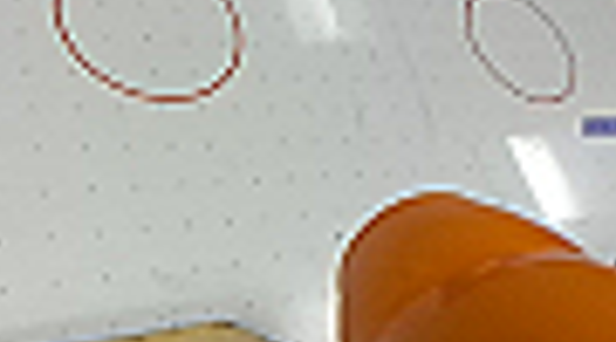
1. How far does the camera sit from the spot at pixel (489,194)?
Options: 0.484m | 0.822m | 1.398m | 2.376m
0.484m
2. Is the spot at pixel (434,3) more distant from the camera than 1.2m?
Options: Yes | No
No
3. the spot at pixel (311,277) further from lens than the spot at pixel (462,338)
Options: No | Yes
Yes
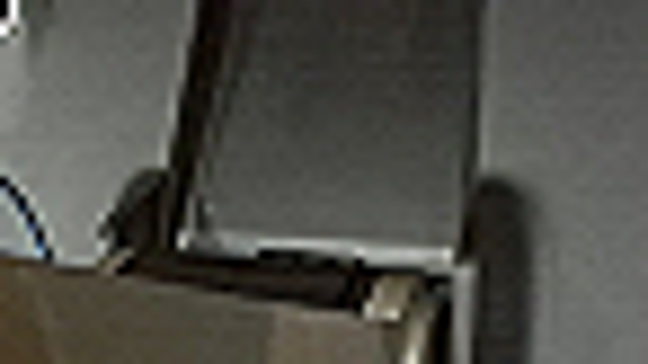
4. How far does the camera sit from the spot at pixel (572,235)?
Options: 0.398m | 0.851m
0.398m
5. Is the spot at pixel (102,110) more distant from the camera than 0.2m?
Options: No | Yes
Yes
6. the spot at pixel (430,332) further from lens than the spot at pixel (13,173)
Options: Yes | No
No
